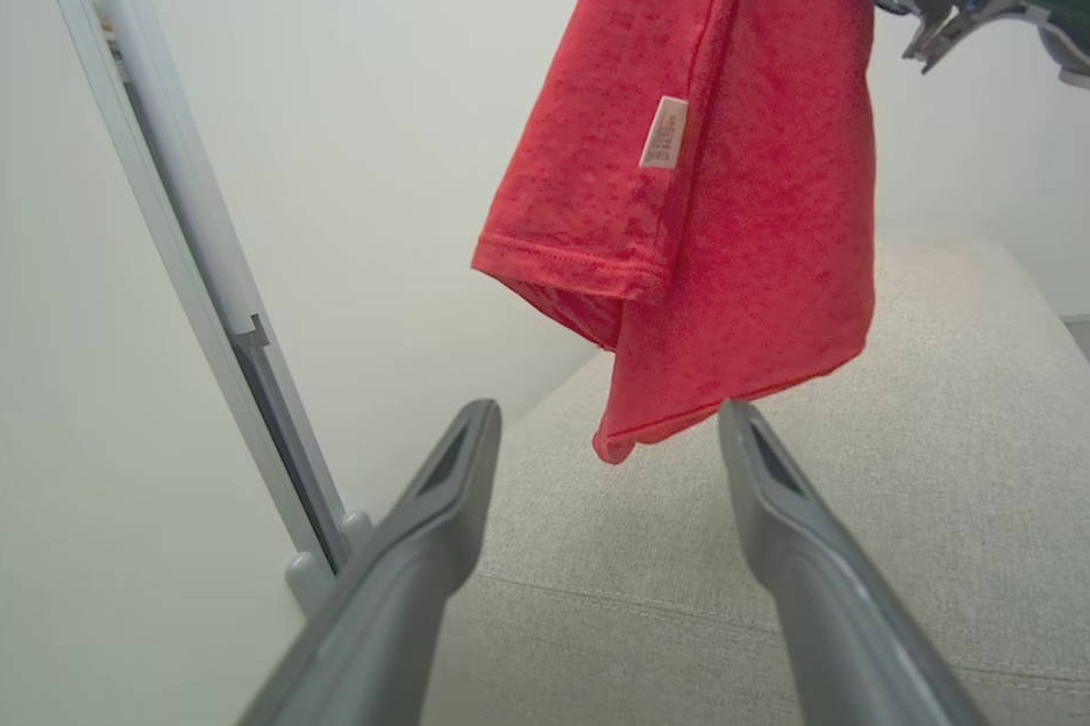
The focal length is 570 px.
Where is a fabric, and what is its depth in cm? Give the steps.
Pixel: (697, 261)
Edges: (487, 218), (873, 218)
Apparent size = 873 − 487 = 386 px
Real size ≈ 16.4 cm
Depth = focal length × real size ÷ apparent size = 570 × 16.4 ÷ 386 = 24.2 cm
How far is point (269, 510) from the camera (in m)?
0.615
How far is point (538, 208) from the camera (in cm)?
24.5
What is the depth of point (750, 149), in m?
0.237
